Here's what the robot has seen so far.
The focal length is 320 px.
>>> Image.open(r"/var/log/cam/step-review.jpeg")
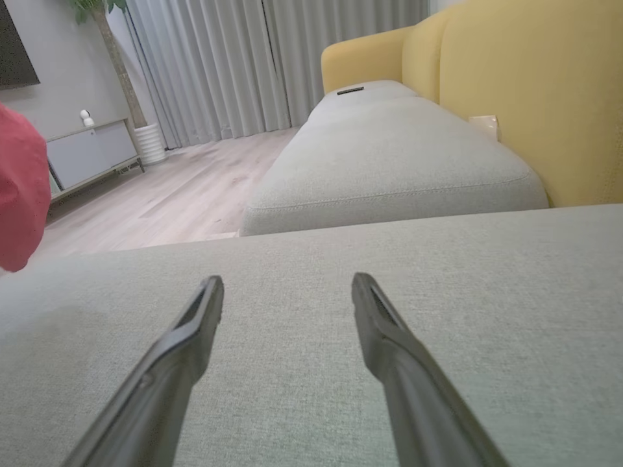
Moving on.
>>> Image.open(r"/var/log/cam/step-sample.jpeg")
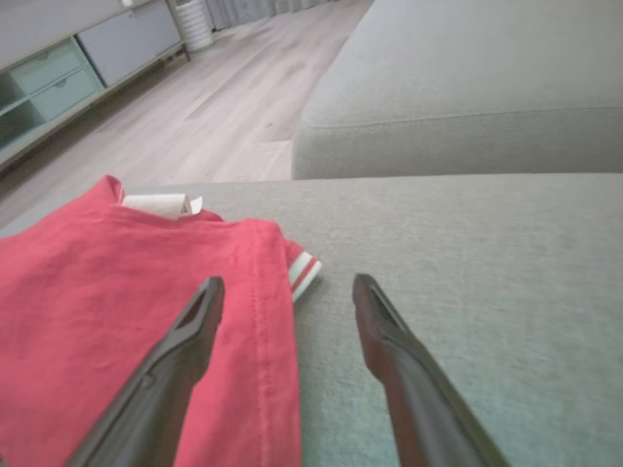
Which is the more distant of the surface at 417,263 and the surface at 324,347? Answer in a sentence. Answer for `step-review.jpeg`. Comparing how far the surface at 417,263 and the surface at 324,347 are from the camera, the farther is the surface at 417,263.
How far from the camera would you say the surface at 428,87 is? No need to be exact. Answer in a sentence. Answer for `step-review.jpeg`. The surface at 428,87 appears at a camera distance of 1.54 m.
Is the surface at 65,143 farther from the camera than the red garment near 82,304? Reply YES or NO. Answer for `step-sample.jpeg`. YES
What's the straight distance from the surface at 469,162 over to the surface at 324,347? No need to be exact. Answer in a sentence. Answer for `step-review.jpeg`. Between the surface at 469,162 and the surface at 324,347, the distance is 0.51 m.
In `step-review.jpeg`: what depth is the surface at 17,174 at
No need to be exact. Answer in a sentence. The z-distance from the camera to the surface at 17,174 is 0.24 m.
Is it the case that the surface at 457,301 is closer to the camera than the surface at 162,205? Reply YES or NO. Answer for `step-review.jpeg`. YES
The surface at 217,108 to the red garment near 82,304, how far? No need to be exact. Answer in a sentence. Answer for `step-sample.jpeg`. The segment joining the surface at 217,108 and the red garment near 82,304 has a length of 1.74 m.
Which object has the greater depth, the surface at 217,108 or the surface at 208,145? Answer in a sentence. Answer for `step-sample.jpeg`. Between the surface at 217,108 and the surface at 208,145, the one lying at greater depth is the surface at 217,108.
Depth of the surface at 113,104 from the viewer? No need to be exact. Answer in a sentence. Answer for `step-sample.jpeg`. The distance from the camera to the surface at 113,104 is 2.30 m.
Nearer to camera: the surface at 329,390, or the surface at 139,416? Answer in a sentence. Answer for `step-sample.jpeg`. Comparing the surface at 329,390 and the surface at 139,416, the smaller distance from the camera belongs to the surface at 139,416.
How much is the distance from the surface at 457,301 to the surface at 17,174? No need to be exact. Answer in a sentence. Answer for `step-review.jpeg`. The surface at 457,301 and the surface at 17,174 are 0.35 m apart.
